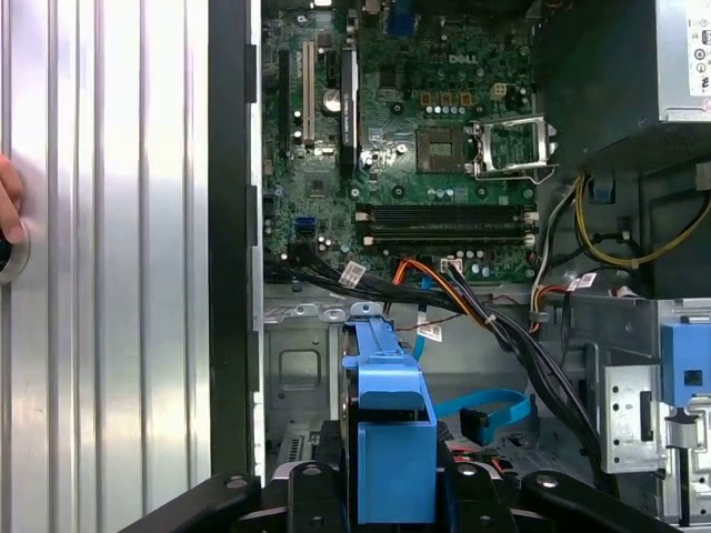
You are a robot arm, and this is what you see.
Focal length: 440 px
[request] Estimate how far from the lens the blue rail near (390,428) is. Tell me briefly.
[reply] About 118 mm.
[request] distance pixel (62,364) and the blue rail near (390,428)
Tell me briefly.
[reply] Roughly 382 mm in a straight line.
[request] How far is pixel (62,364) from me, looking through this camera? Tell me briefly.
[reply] The depth is 387 mm.
